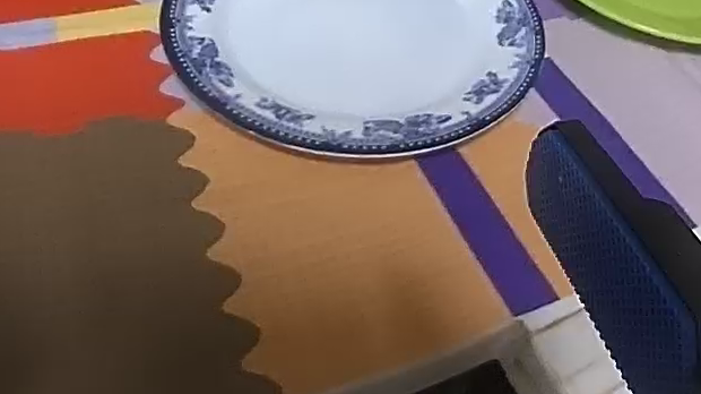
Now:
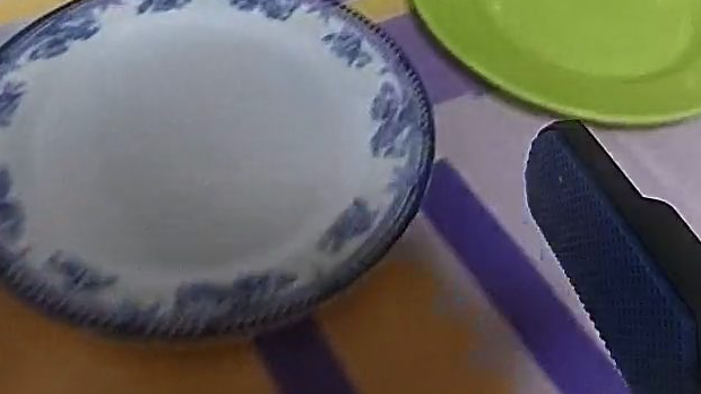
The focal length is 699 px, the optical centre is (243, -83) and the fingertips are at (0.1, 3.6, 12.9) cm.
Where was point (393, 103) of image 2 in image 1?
[512, 13]
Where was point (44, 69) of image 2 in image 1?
out of view
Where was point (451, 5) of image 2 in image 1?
out of view
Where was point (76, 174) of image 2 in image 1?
[267, 49]
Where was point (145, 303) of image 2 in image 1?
[340, 130]
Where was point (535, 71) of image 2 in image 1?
[616, 6]
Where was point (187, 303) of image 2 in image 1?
[372, 131]
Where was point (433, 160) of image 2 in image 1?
[543, 54]
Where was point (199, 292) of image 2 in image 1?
[380, 124]
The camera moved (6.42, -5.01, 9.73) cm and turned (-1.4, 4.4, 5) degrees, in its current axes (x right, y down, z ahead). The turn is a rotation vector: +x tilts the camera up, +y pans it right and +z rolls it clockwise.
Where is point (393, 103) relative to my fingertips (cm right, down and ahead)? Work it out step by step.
Match in image 1: (512, 13)
Lens distortion: noticeable, but triangulation still works here
Corrected for the turn = (512, 13) rotated by (1.4, -4.4, -5) degrees = (458, -27)
Disparity in y = -27 − 103 = -130 px
Pixels from centre = -27 − (-83) = 56 px
Depth = (focal length × move down − pixels from centre × move ahead) ÷ disparity = (699 × (-5.01) − 56 × 9.73) ÷ (-130) = (-3501.99 − 544.88) ÷ (-130) = -4046.87 ÷ (-130) = 31.1 cm
Right of the camera ≈ 6.9 cm
Down from the camera ≈ 8.6 cm
From the fingertips = (right, down, depth) − fingertips = (6.9, 8.6, 31.1) − (0.1, 3.6, 12.9) = (6.8, 5.0, 18.2) cm
Between the fingers? no
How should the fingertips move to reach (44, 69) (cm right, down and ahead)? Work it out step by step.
Match in image 1: out of view, so can't triangulate
Depth by eye ≈ 33.7 cm
Right of the camera ≈ -10.1 cm
Down from the camera ≈ 7.7 cm
From the fingertips = (right, down, depth) − fingertips = (-10.1, 7.7, 33.7) − (0.1, 3.6, 12.9) = (-10.2, 4.1, 20.8) cm
Between the fingers? no
